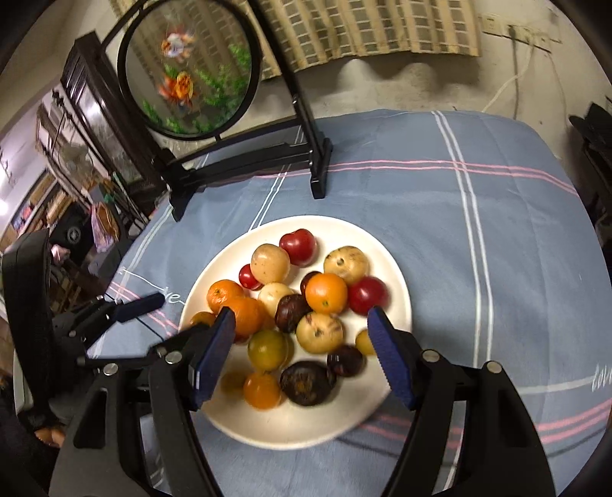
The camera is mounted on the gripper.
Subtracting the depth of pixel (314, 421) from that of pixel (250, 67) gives 10 centimetres.
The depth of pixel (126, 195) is 151 centimetres.
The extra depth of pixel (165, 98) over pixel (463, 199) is 7 centimetres.
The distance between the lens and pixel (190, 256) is 37 centimetres.
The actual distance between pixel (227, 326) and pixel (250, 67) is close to 34 centimetres.
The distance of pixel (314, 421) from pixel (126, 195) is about 208 centimetres.
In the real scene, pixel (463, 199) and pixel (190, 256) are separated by 42 centimetres, point to point.
